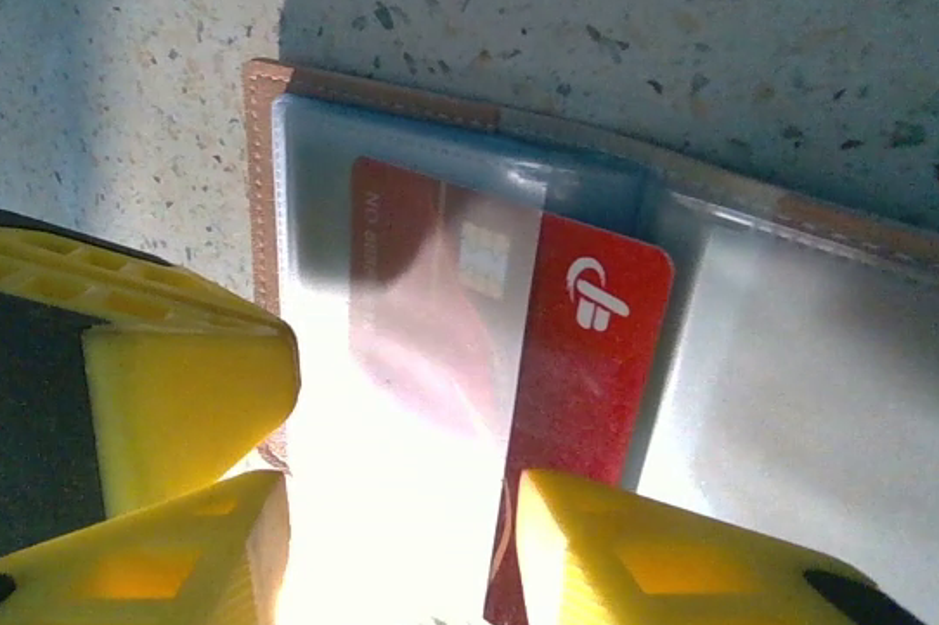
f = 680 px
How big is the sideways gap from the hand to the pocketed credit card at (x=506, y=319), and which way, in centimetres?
About 1.6 cm right, I think.
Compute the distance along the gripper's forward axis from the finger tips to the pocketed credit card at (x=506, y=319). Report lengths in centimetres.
The pocketed credit card at (x=506, y=319): 2.1 cm.
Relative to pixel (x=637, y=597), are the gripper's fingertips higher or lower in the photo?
The gripper's fingertips are higher in the photo.
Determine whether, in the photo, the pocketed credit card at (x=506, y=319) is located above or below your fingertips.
In the photo, the pocketed credit card at (x=506, y=319) is above the fingertips.
